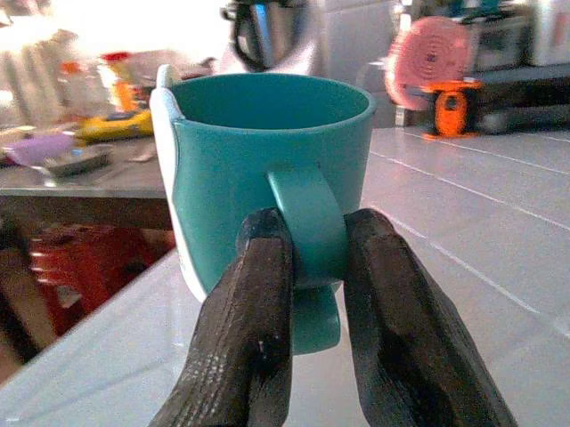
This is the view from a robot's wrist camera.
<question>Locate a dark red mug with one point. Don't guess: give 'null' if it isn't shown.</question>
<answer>null</answer>
<question>Find a mug. Give the pixel, then the depth in mm. Don't guess: give 'null' if it isn't shown.</question>
<answer>(x=268, y=160), 101 millimeters</answer>
